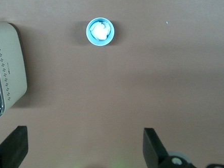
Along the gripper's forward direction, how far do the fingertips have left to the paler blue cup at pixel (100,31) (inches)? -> 17
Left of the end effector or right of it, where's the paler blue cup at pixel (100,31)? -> right
